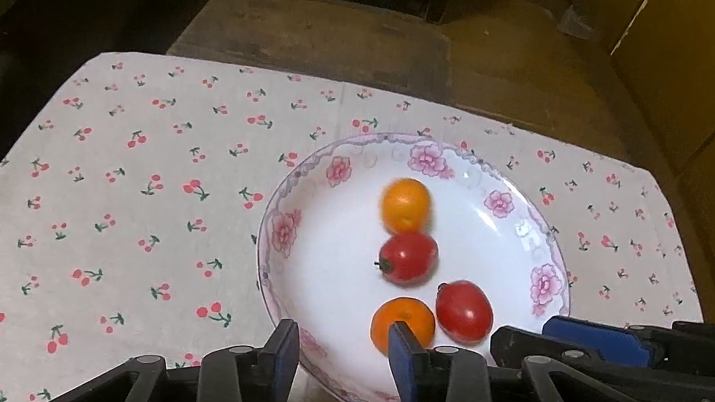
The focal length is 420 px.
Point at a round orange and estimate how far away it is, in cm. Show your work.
Position in the image: (405, 199)
Edges: (380, 205), (430, 205)
Size in the image = 430 - 380 = 50 px
Real size ~ 3.1 cm
Depth = focal length * real size / size in the image = 420 * 3.1 / 50 = 26.0 cm
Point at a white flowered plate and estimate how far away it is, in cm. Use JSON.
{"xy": [320, 237], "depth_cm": 25.1}
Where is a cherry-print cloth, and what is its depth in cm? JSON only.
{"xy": [106, 242], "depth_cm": 23.0}
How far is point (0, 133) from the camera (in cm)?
26.8
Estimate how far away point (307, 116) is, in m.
0.320
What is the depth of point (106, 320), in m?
0.205
